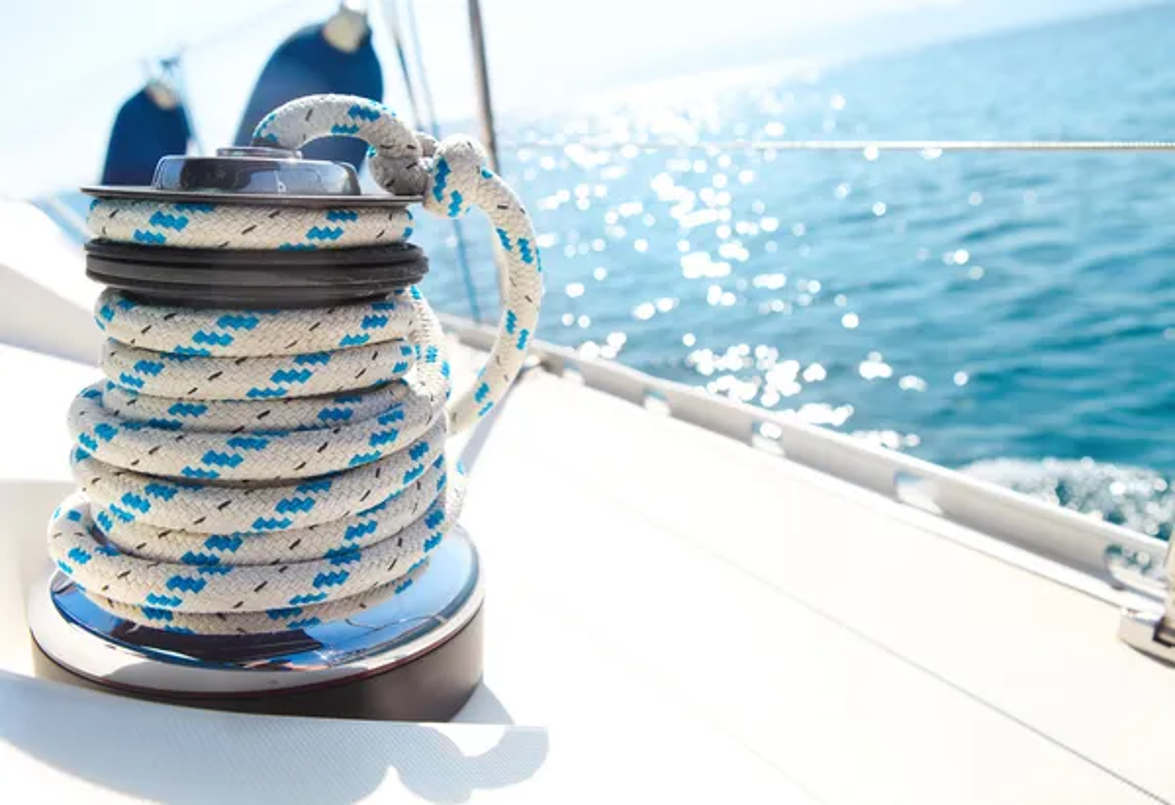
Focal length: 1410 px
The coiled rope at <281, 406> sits 46.3 cm from the camera.
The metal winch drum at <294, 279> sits 44.9 cm from the camera.
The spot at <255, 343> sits 44.9 cm from the camera.
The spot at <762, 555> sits 67.5 cm from the camera.
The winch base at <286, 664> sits 46.0 cm from the camera.
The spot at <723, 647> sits 59.2 cm from the camera.
